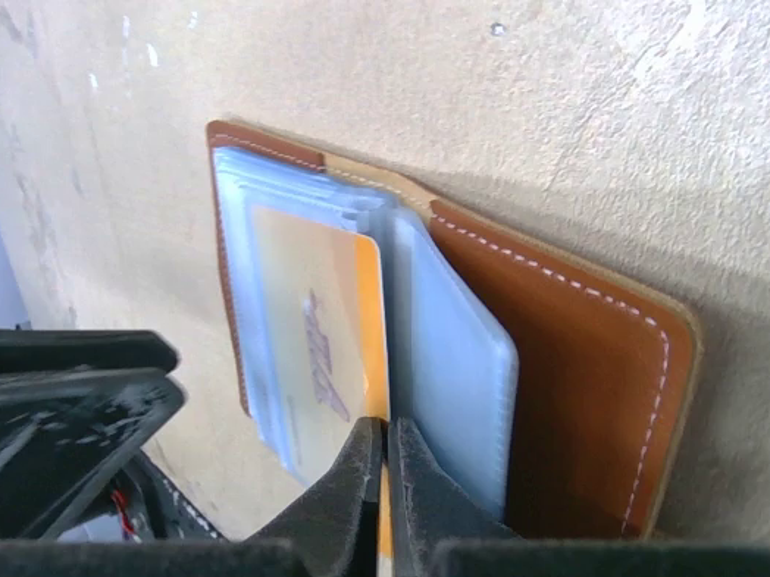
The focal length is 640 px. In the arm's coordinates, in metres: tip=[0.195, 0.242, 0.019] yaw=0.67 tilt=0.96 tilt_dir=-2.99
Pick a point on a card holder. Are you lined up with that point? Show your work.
Card holder: at (603, 334)
Where the gripper would land, going straight down: (426, 409)
Offset right in the picture ≈ 0.048 m
Offset up in the picture ≈ 0.040 m
Picture right, in the arm's axes = (cos(yaw), sin(yaw)) = (cos(0.67), sin(0.67)) = (0.784, 0.621)
Picture up, in the arm's axes = (-sin(yaw), cos(yaw)) = (-0.621, 0.784)
Move = offset right * picture right + offset up * picture up = 0.048 * (0.784, 0.621) + 0.040 * (-0.621, 0.784) = (0.013, 0.061) m
Goal = tip + move = (0.195, 0.242) + (0.013, 0.061) = (0.208, 0.303) m
Distance to move = sqrt(0.013^2 + 0.061^2) = 0.062 m
Lined up (within 0.02 m)? 0.062 >= 0.02, so no
